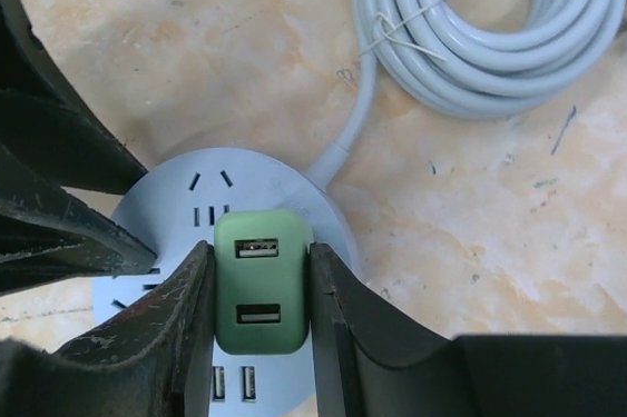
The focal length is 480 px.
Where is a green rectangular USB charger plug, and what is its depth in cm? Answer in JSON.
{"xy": [263, 240], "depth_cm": 13.3}
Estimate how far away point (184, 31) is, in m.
0.225
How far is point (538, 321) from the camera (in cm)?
21.9
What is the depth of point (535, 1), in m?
0.217
